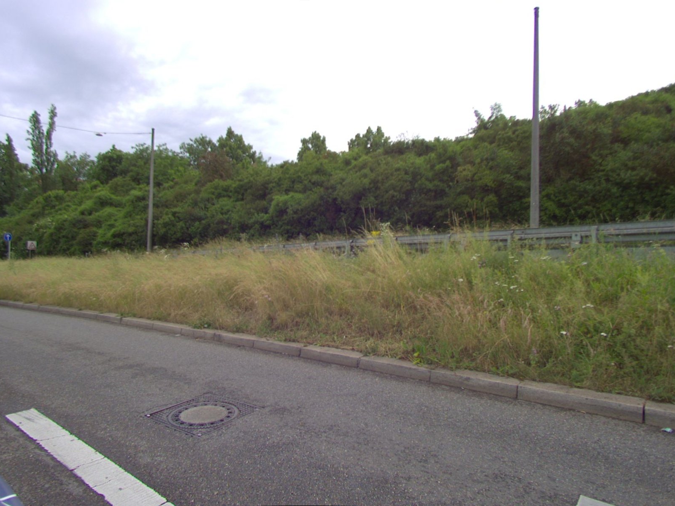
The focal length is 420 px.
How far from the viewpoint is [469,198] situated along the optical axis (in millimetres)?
23394

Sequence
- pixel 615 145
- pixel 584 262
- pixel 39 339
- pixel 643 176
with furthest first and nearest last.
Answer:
pixel 615 145
pixel 643 176
pixel 39 339
pixel 584 262

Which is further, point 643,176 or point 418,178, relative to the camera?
point 418,178

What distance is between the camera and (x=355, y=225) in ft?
89.6

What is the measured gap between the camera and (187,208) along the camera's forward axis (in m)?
35.8

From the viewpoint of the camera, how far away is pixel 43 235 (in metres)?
46.7

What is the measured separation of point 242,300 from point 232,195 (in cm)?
2981

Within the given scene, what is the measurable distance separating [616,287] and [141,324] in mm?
8276

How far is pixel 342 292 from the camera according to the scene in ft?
24.2

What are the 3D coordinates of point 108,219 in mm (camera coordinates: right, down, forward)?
(-24364, -3494, 43099)

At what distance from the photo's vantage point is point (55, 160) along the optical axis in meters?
63.7

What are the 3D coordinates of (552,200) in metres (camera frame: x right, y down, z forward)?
(10.90, -2.61, 22.28)

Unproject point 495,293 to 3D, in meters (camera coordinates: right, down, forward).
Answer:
(2.19, 0.55, 6.03)

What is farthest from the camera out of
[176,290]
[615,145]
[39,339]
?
[615,145]

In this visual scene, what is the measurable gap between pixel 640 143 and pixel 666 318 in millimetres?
20021

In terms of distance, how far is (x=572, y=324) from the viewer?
5302 mm

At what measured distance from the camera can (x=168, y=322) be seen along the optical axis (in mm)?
8533

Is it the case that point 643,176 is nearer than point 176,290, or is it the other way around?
point 176,290

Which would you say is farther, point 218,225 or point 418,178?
point 218,225

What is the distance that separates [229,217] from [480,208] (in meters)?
19.5

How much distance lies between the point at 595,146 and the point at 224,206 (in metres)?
25.9

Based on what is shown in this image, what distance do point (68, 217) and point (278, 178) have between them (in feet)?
94.9

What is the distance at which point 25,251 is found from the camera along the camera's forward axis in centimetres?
4688
